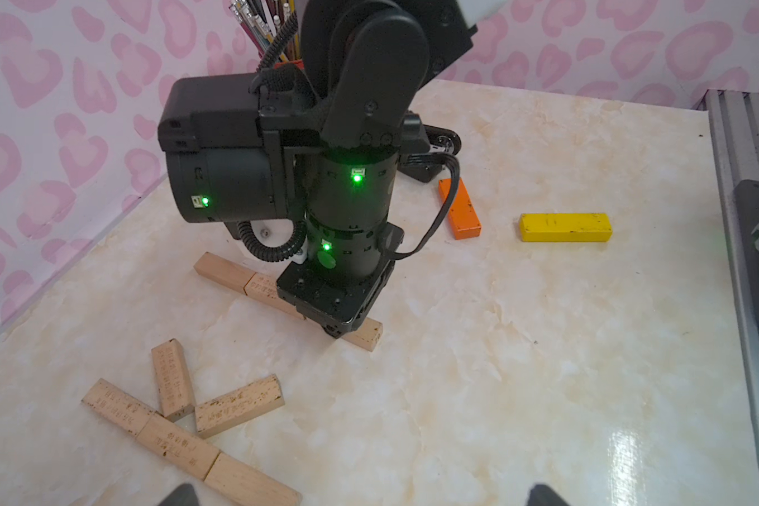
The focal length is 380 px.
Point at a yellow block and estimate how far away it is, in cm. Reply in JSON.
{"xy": [542, 225], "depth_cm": 41.0}
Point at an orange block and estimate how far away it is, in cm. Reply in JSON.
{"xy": [464, 220], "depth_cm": 42.8}
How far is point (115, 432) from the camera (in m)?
0.34
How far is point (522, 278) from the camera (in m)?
0.40
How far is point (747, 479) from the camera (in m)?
0.28
